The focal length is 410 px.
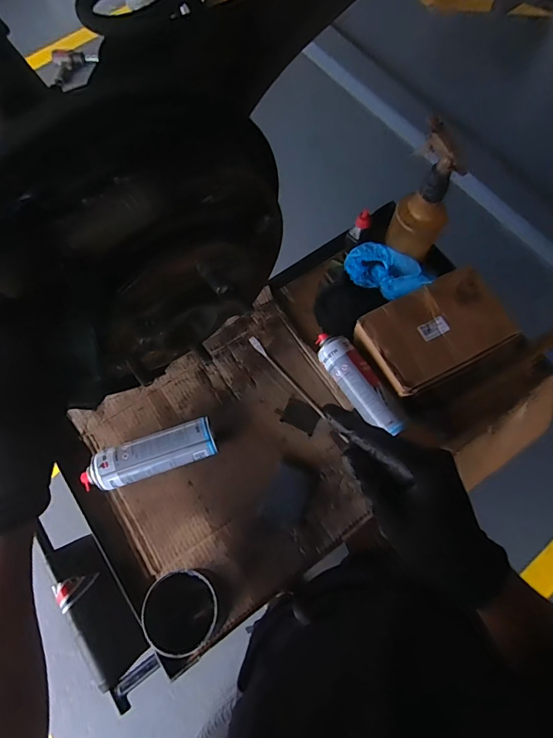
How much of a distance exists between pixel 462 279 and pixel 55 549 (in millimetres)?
851

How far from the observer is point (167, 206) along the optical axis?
0.295 meters

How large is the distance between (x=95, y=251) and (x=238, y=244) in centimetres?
11.8

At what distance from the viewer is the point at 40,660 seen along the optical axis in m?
0.298

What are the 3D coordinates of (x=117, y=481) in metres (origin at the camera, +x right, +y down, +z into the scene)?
(-0.255, 0.179, 0.657)

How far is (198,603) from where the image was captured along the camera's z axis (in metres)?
0.664

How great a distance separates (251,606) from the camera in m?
0.639

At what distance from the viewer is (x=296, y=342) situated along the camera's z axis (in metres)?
0.793

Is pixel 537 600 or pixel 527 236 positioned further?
pixel 527 236

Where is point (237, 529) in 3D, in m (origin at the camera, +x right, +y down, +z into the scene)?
(-0.064, 0.266, 0.684)

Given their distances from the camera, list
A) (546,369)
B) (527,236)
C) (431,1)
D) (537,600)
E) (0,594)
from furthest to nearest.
(527,236) > (546,369) > (431,1) > (537,600) > (0,594)

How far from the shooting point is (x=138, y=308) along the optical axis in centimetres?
30.7

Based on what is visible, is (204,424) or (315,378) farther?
(315,378)

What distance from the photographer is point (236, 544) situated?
67.4 cm

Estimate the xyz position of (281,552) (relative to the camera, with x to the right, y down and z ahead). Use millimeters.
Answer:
(8, 296, 665)

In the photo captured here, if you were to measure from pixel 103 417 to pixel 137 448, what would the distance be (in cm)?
12.6

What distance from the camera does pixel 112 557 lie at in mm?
654

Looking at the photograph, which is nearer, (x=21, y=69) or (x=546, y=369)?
(x=21, y=69)

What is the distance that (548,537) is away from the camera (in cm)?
159.3

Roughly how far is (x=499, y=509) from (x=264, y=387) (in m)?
1.332

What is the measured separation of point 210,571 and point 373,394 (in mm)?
394

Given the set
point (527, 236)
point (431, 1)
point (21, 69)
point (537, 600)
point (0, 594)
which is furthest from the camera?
point (527, 236)

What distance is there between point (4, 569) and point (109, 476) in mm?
401
